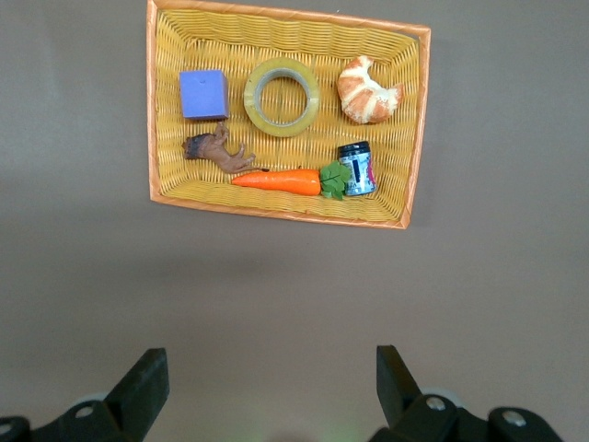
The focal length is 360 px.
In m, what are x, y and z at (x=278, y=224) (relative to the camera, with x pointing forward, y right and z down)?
(0.602, -0.031, 0.003)

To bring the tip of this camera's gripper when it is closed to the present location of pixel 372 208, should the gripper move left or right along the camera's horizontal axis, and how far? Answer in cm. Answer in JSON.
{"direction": "right", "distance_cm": 13.2}

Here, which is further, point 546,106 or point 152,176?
point 546,106

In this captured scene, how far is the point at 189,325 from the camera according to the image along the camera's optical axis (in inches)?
24.95

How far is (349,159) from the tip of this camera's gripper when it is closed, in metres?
0.42

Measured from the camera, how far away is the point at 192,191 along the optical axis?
1.815 ft

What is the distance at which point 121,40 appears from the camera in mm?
553

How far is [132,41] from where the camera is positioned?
1.817 ft

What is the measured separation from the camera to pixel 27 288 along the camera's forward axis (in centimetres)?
62.3

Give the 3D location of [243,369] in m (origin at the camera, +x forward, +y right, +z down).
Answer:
(0.649, -0.097, 0.269)

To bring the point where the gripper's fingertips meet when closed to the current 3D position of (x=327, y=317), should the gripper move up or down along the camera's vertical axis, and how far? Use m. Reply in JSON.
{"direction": "down", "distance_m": 0.108}

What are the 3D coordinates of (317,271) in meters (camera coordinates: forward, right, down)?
(0.616, 0.035, 0.084)

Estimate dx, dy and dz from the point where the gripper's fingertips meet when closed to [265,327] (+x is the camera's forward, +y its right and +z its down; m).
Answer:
(0.470, -0.044, 0.127)

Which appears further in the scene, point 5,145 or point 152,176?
point 5,145

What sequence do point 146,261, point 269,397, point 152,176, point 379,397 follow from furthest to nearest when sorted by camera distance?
point 269,397, point 146,261, point 152,176, point 379,397

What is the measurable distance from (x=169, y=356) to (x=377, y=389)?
588 millimetres

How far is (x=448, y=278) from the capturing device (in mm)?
617

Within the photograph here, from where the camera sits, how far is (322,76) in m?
0.56

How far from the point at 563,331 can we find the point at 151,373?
74.3 cm

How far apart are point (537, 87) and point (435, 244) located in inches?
11.56

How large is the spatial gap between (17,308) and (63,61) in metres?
0.43

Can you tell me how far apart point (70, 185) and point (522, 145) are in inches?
29.54

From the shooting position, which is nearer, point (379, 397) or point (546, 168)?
point (379, 397)

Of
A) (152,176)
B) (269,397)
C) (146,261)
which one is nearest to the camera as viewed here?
(152,176)

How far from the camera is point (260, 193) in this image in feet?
1.87

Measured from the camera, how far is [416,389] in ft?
0.38

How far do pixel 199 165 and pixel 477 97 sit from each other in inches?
18.06
